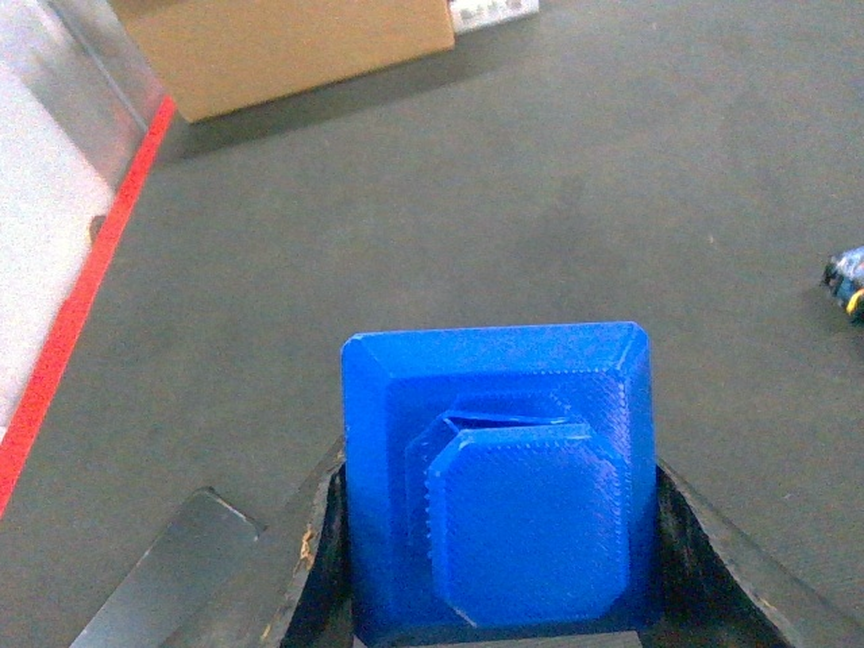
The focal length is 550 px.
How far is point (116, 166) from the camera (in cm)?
85.6
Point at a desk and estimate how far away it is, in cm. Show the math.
Position in the image: (567, 177)
Edges: (85, 330), (835, 307)
Apparent span = √((835 - 85)² + (330 - 307)²) = 750 px
Physical span ≈ 73.9 cm
Distance = focal length × physical span / apparent span = 550 × 73.9 / 750 = 54.2 cm
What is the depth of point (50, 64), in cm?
77.2
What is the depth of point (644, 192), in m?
0.55
